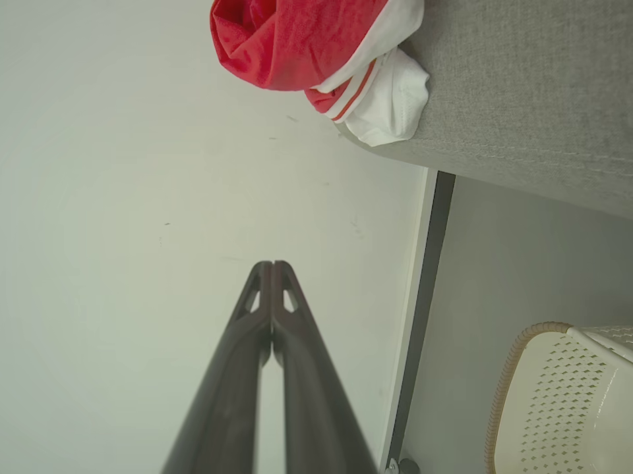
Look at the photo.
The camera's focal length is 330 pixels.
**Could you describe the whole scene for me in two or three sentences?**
The view is tilted on its side, with a pale wall filling much of the left and a dark strip running along its base beside a grey floor. A grey upholstered seat with a bundle of red and white cloth is at the top, and a cream basket with small holes is at the lower right. The dark fingers of a gripper reach in from the bottom edge.

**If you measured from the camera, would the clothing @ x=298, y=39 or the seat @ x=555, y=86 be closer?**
The seat.

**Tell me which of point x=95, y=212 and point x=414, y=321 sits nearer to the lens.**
Point x=95, y=212.

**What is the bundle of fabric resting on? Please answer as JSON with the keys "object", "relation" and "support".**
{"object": "red and white fabric", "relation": "on", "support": "grey upholstered seat"}

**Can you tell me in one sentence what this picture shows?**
A gripper points toward a plain white wall, with red and white fabric on a grey upholstered seat and a cream perforated basket nearby.

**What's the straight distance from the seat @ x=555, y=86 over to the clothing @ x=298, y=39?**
0.13m.

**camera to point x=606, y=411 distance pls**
0.43m.

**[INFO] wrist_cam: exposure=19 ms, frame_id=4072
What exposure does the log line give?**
The log line gives an exposure of 19 ms.

